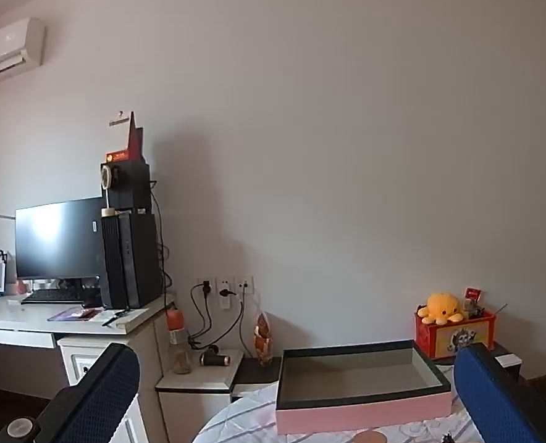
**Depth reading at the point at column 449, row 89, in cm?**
about 163cm

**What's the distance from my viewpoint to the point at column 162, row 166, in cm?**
about 172cm

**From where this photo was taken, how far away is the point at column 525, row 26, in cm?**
about 160cm

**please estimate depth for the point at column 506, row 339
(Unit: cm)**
about 160cm

